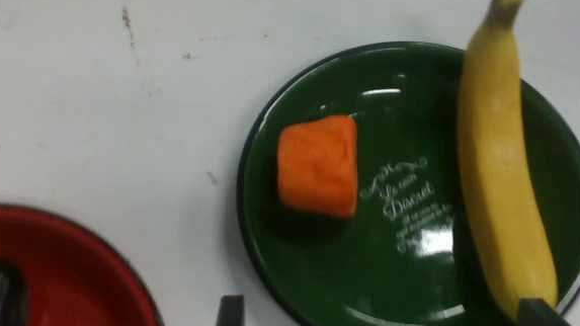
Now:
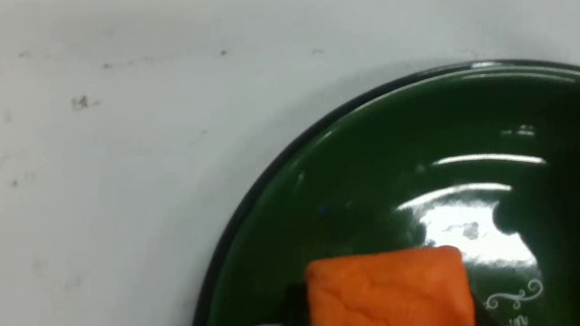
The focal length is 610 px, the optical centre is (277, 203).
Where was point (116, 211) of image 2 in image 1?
[202, 111]
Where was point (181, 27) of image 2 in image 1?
[244, 21]
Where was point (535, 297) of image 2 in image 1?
[421, 165]
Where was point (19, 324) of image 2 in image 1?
[149, 161]
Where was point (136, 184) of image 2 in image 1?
[213, 99]
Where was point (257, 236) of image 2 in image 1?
[276, 117]
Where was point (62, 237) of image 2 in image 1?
[173, 122]
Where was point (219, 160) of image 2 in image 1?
[259, 90]
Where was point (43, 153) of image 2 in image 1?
[165, 80]
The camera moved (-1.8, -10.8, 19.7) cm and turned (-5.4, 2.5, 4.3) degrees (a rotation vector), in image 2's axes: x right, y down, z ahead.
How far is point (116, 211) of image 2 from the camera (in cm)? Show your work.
Same point in image 1: (202, 111)
Lens distortion: small
With the camera's turn undone = (202, 111) rotated by (5.4, -2.5, -4.3) degrees = (164, 58)
Parallax in y = 58 - 211 = -153 px
Pixels from centre = 58 - 203 = -145 px
Depth = (focal length · move down - pixels from centre · move ahead) / parallax = (610 · (-10.8) - (-145) · 19.7) / (-153) = (-6588 - (-2856.5)) / (-153) = -3731.5 / (-153) = 24.4 cm
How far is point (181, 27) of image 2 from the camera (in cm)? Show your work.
Same point in image 1: (244, 21)
Lens distortion: small
With the camera's turn undone = (244, 21) rotated by (5.4, -2.5, -4.3) degrees = (199, -40)
Parallax in y = -40 - 27 = -67 px
Pixels from centre = -40 - 203 = -243 px
Depth = (focal length · move down - pixels from centre · move ahead) / parallax = (610 · (-10.8) - (-243) · 19.7) / (-67) = (-6588 - (-4787.1)) / (-67) = -1800.9 / (-67) = 26.9 cm
